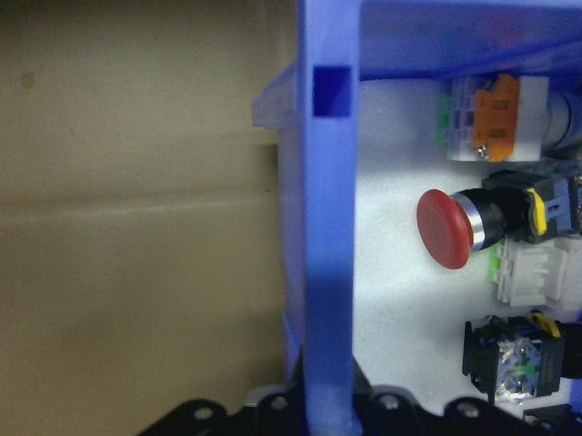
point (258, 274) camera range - 27.4 centimeters
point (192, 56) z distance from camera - 24.9 centimeters
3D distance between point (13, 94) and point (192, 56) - 10.4 centimeters
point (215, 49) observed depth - 25.0 centimeters
